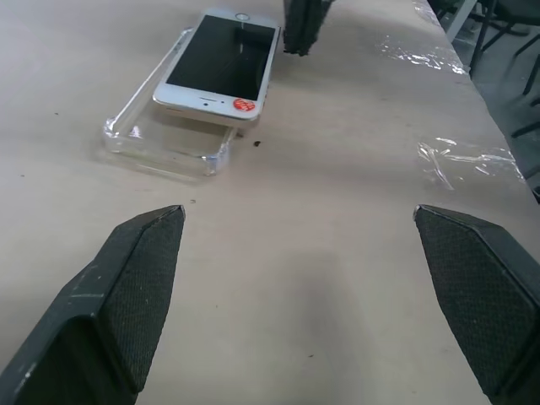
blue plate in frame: false
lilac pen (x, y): no lilac pen in view
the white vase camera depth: no white vase visible
